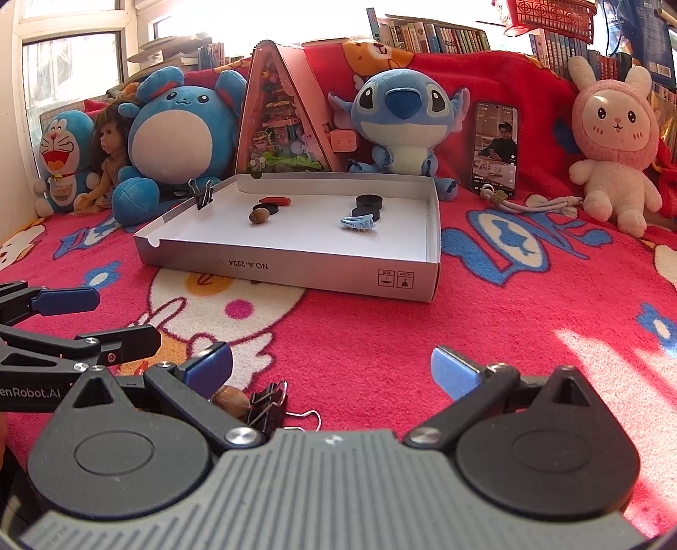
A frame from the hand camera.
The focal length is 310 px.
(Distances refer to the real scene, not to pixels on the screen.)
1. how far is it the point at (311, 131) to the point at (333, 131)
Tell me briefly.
Close to 4.0 cm.
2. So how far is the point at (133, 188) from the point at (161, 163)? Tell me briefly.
I'd say 7.5 cm.
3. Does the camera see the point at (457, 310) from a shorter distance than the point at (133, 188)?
yep
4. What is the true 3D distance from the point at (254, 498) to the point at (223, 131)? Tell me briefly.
roughly 51.7 cm
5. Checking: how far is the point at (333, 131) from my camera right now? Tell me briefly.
44.7 cm or so.
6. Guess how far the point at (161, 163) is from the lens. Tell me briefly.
Roughly 43.4 cm.
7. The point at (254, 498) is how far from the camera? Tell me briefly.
The point at (254, 498) sits about 3.9 cm away.
